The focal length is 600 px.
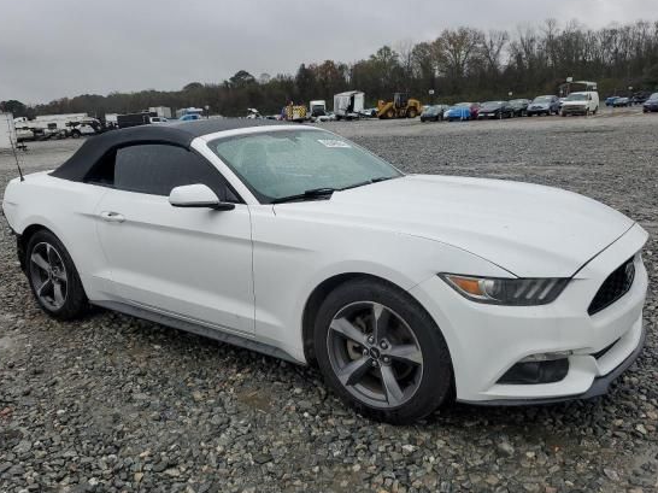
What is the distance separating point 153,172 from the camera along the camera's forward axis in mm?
3886

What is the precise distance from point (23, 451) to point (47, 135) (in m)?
63.3

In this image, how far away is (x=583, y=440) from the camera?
2781mm

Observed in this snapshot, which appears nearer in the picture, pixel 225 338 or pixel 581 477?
pixel 581 477

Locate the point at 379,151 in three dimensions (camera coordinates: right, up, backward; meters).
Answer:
(1.69, 3.23, -20.34)

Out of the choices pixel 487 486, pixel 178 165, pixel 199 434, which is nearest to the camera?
pixel 487 486

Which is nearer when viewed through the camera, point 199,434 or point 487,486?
point 487,486

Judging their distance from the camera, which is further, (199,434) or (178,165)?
(178,165)

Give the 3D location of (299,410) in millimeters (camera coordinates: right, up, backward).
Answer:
(-158, -875, -3177)

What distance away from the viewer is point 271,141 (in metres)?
3.92

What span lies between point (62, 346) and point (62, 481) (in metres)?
1.68

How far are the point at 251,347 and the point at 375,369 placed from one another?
2.52 ft

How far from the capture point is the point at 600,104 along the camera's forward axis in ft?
236

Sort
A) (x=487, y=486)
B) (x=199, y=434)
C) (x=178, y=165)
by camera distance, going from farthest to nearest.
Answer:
(x=178, y=165), (x=199, y=434), (x=487, y=486)

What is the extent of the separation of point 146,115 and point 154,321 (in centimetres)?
197

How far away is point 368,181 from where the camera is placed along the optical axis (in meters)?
3.86

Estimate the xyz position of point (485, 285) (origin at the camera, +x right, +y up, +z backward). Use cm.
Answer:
(67, -17, -257)

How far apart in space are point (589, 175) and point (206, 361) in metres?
9.66

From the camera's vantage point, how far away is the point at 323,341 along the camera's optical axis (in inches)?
119

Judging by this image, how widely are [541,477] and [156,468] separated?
5.62 feet

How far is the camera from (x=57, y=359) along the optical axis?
3950mm

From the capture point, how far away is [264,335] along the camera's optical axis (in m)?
3.28

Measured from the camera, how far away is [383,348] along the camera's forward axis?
2.87m
